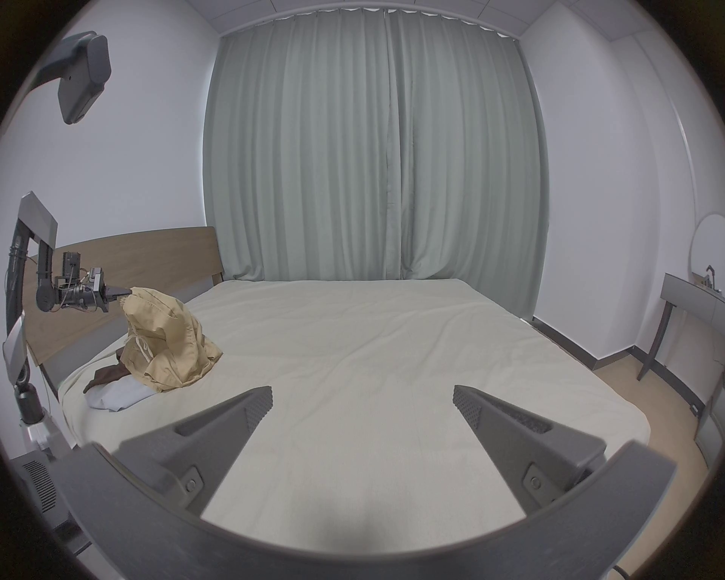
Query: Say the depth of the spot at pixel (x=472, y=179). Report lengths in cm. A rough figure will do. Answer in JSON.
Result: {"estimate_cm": 119}
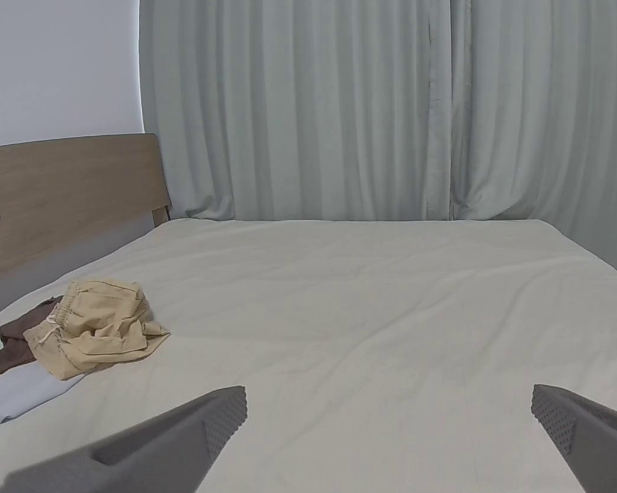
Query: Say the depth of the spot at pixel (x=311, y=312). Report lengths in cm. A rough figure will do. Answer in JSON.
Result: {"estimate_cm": 71}
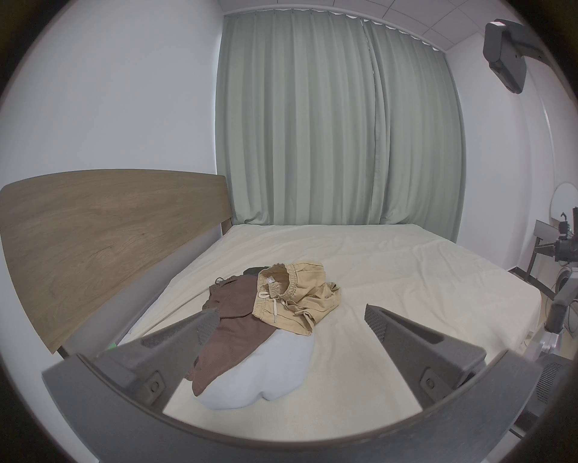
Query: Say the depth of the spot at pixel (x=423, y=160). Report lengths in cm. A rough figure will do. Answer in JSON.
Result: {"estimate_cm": 124}
